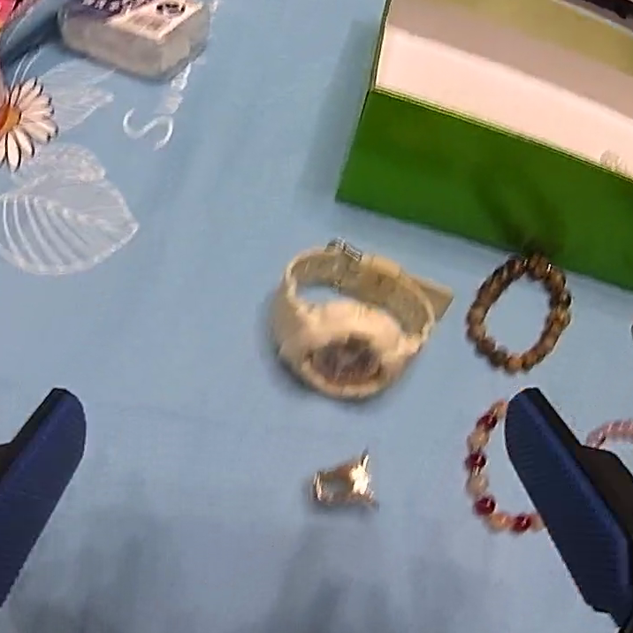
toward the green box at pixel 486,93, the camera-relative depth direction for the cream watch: farther
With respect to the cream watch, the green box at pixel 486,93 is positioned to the right in the frame.
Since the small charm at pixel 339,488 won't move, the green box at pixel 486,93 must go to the left in the image to meet it.
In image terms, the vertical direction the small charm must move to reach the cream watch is up.
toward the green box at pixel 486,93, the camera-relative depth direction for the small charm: farther
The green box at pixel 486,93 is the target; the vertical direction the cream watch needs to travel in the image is up.
